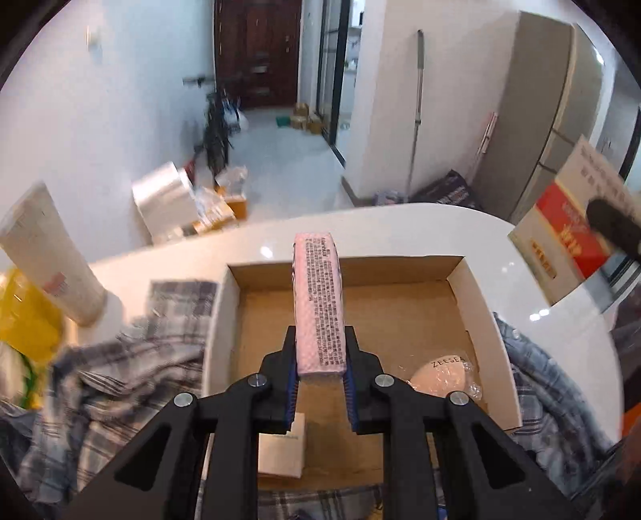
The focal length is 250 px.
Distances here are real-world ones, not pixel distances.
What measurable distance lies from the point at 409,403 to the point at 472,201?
68.03 inches

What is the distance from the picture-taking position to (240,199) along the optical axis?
131.9 centimetres

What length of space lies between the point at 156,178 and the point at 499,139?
6.805 feet

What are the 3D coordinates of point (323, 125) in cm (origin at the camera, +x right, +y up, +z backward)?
(3.7, 156.4, -232.4)

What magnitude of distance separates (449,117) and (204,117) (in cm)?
253.1

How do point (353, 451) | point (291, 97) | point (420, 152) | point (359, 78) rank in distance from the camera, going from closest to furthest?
point (353, 451) → point (359, 78) → point (420, 152) → point (291, 97)

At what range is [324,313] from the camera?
102mm

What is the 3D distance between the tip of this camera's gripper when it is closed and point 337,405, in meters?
0.089

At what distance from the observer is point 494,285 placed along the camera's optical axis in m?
0.281

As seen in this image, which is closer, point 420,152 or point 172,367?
point 172,367

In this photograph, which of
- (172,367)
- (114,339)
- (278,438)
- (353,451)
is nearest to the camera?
(278,438)

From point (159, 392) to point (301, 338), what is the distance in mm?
170

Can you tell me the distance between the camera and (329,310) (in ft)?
0.338

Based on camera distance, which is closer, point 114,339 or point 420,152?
point 114,339

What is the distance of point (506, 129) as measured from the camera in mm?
1077

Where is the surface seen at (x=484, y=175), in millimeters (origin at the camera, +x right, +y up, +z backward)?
(1200, 694, -1411)

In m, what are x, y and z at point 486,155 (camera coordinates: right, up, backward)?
(1.197, 0.823, -1.331)

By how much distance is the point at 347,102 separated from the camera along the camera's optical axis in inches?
81.22

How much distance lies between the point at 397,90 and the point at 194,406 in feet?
4.653

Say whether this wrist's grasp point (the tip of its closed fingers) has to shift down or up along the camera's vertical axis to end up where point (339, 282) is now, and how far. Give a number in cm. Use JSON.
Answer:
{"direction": "up", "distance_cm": 2.9}

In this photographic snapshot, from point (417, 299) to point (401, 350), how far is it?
61 mm

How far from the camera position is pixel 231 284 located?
0.708ft

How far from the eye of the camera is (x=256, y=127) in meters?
2.617

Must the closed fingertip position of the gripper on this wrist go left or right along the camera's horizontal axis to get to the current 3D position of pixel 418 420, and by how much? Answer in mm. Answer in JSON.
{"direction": "right", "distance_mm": 29}

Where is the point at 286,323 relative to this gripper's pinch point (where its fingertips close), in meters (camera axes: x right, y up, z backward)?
(-0.031, -0.015, -0.093)

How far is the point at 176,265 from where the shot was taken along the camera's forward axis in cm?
26.8

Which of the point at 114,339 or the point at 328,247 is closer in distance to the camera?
the point at 328,247
